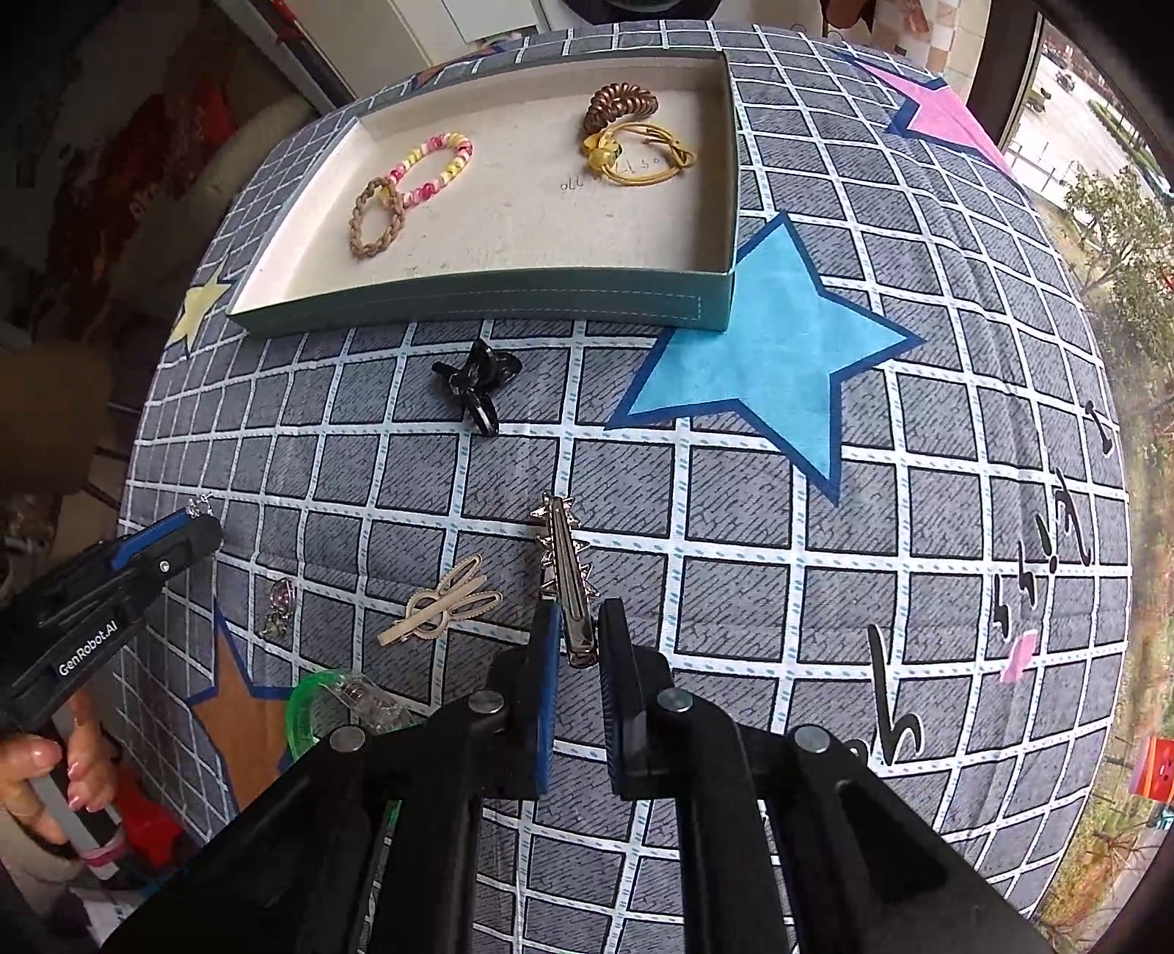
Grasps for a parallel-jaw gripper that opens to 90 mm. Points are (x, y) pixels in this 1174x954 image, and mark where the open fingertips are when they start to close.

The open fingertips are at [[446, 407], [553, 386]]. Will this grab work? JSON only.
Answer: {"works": false, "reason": "slips"}

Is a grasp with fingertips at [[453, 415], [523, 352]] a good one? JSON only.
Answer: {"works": true}

